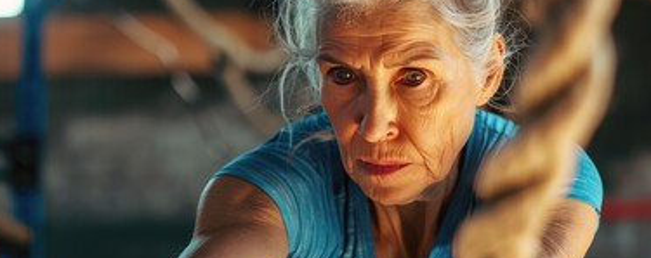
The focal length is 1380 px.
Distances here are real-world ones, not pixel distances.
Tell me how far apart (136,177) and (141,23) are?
0.58 metres

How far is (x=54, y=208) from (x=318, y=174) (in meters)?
3.96

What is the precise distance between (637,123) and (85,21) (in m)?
2.05

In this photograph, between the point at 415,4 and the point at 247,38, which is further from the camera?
the point at 247,38

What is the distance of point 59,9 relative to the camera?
16.6 feet

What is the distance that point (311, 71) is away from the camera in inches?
53.3

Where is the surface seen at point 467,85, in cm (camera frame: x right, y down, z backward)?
(13, -4, -125)

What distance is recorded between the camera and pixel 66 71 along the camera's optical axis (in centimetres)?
510

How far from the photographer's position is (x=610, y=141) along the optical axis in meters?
5.09

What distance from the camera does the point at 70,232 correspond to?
5132mm

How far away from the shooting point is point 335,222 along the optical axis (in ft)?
4.41

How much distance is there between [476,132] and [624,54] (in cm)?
391

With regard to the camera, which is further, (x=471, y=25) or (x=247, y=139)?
(x=247, y=139)

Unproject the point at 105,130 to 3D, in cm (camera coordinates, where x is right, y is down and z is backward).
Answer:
(-83, 1, -516)

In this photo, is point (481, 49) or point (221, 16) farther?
point (221, 16)

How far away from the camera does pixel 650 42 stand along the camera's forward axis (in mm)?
5100

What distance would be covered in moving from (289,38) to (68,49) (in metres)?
3.76

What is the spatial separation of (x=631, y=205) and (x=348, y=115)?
4049 mm

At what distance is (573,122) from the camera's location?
0.42m

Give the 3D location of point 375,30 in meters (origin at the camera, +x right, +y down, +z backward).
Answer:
(0.04, -0.08, -1.18)

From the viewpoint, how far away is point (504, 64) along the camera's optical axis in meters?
1.36
